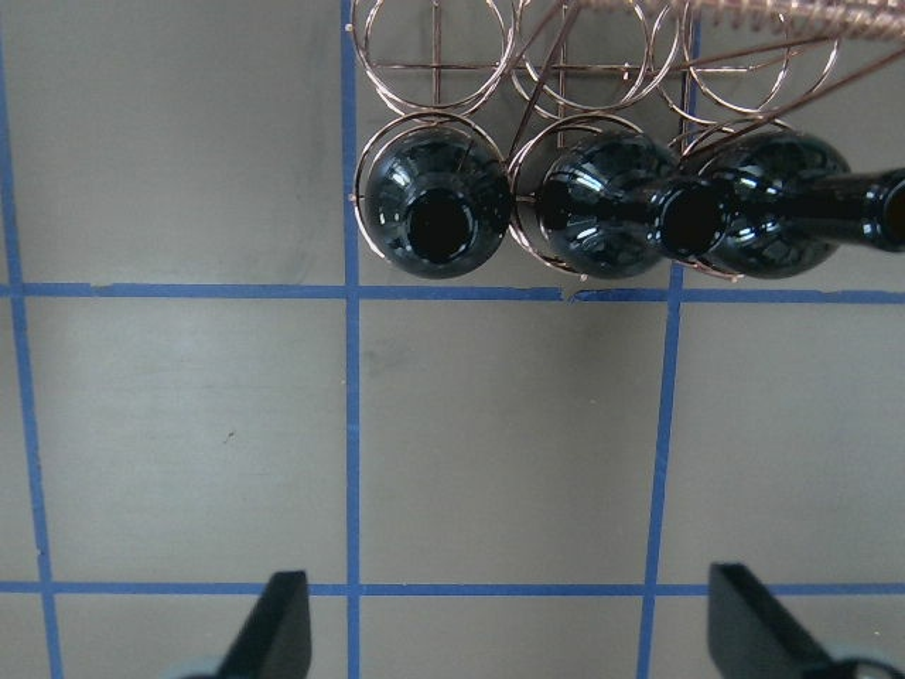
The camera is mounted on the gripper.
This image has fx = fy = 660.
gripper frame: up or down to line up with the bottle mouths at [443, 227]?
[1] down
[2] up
[2]
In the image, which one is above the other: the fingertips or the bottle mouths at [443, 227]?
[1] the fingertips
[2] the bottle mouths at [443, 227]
[2]
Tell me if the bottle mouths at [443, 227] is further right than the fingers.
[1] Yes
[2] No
[2]
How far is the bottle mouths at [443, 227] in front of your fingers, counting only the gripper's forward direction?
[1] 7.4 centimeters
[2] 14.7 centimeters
[1]
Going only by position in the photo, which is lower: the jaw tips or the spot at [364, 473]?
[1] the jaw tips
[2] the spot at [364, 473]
[1]
